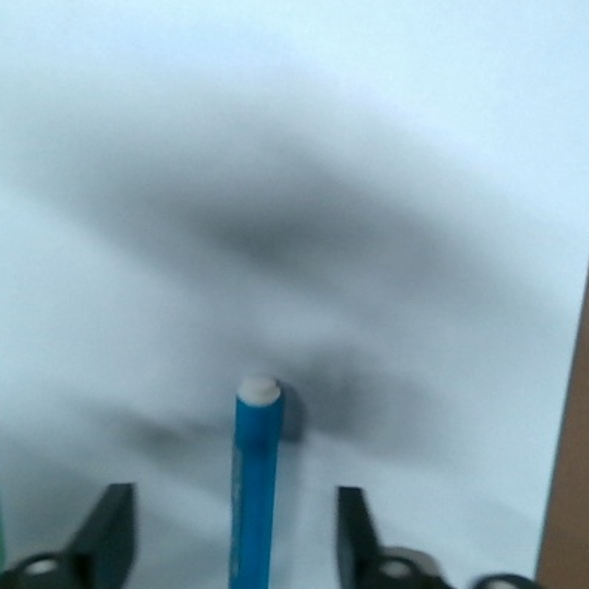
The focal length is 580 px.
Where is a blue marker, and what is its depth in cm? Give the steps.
Location: (258, 394)
Edge pixels: (232, 519), (271, 521)
Span in the image = sqrt((271 - 232)^2 + (521 - 519)^2) = 39 px
Real span: about 1.4 cm
Depth = focal length * real span / span in the image = 580 * 1.4 / 39 = 20.8 cm
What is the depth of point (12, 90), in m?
0.185
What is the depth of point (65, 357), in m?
0.211
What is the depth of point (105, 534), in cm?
13.1
